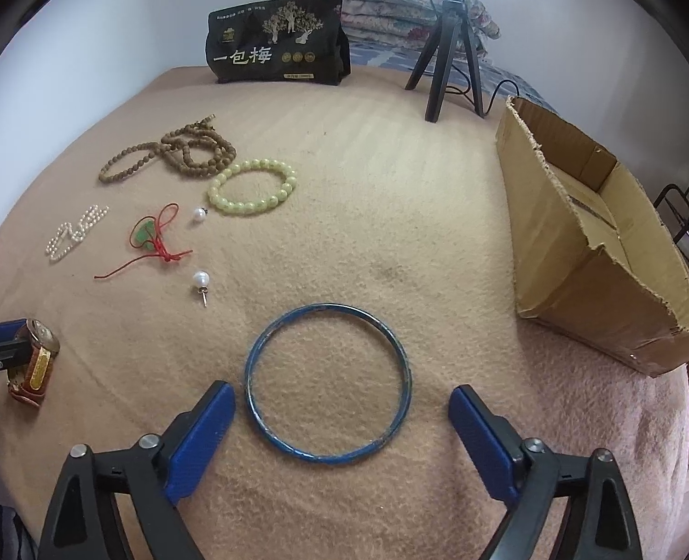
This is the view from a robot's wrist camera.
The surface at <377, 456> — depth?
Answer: 0.095 meters.
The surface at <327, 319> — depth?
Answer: 0.129 meters.
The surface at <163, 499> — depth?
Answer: 0.040 meters.
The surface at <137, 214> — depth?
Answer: 0.168 meters.
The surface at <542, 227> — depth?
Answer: 0.113 meters.
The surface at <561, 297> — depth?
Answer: 0.102 meters.
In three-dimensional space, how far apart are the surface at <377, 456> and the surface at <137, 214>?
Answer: 0.220 meters.
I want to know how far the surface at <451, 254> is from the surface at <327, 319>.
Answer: 0.082 meters.
